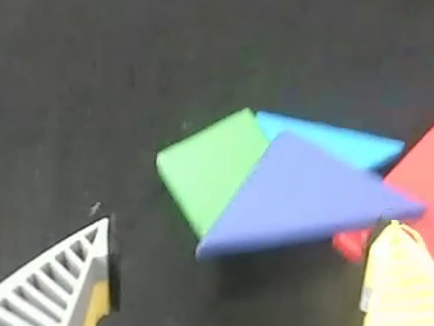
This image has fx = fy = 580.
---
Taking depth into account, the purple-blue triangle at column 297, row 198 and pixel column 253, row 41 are 2.9 inches apart.
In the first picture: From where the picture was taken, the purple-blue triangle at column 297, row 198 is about 6.6 inches away.
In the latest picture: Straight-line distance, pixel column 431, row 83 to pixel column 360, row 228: 2.7 inches.
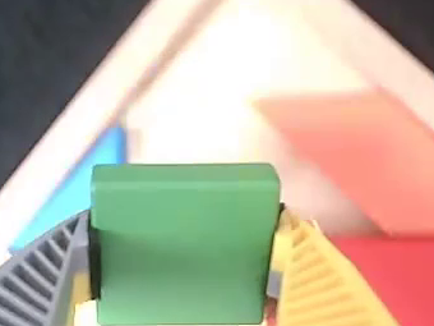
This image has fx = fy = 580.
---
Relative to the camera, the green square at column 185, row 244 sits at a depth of 4.7 inches.
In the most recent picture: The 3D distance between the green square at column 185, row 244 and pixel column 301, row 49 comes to 2.5 inches.
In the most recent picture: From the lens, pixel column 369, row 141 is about 6.0 inches away.
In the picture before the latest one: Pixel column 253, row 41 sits 8.5 inches from the camera.
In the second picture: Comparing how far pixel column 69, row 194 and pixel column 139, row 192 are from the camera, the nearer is pixel column 139, row 192.
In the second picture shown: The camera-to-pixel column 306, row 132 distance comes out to 6.0 inches.
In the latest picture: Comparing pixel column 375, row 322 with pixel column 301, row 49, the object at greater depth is pixel column 301, row 49.
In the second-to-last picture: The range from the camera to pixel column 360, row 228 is 6.6 inches.
